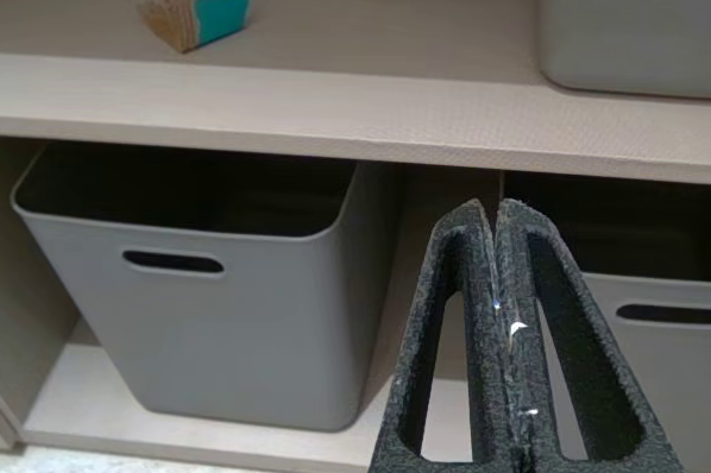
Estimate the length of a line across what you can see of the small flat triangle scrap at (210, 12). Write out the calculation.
Real size: about 7.5 cm
Edge pixels: (151, 32), (250, 0)
Size in pixels = sqrt((250 - 151)^2 + (32 - 0)^2) = 104 px
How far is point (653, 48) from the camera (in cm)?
44.4
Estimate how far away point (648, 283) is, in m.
0.526
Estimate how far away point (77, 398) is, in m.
0.793
